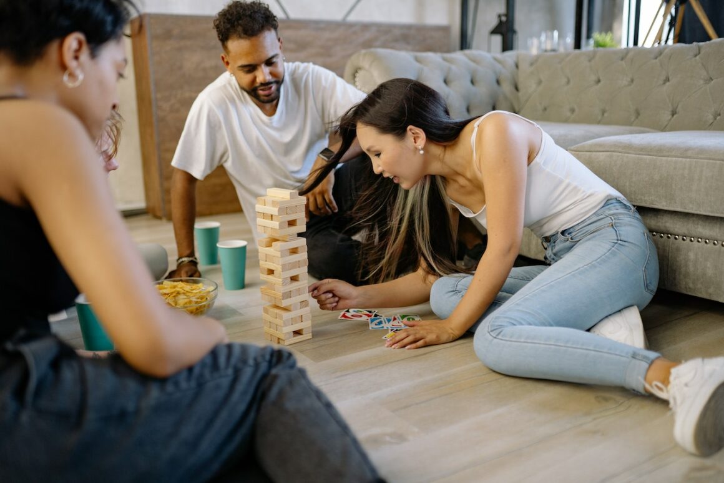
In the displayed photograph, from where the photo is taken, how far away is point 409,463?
121 cm

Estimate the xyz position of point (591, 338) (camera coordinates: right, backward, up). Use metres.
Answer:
(0.49, -1.42, -0.20)

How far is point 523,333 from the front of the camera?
4.87 feet

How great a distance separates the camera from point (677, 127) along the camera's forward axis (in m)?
2.82

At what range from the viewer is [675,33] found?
4.32 m

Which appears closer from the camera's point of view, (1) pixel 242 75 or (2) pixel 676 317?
(2) pixel 676 317

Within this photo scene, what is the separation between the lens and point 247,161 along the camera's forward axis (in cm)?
246

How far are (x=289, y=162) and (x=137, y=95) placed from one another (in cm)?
168

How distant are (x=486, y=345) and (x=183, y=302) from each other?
0.86 m

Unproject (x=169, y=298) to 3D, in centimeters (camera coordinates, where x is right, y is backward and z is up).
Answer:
(-54, -188, -16)

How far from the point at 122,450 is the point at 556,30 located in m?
4.86

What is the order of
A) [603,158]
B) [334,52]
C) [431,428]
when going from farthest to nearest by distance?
[334,52]
[603,158]
[431,428]

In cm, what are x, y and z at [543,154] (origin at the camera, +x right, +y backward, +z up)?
(48, -176, 23)

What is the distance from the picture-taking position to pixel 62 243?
2.63 feet

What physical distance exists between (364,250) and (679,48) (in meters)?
1.73

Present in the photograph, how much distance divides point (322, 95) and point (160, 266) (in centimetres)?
87

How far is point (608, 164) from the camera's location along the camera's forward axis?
209 centimetres

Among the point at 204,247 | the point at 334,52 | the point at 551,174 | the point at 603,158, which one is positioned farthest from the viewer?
the point at 334,52

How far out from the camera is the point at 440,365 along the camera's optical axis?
1.64 metres

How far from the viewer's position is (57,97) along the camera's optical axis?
876 mm

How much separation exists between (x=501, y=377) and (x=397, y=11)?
3432mm

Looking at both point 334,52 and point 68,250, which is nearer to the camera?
point 68,250
